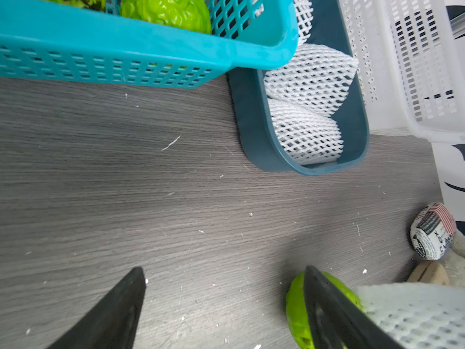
Input: The teal basket located at (33, 39) right of the gripper?
Output: no
Input: Along the line the hand is pointing, how far ahead of the fingertips does the teal basket located at (33, 39) lie?
Output: around 1.7 cm
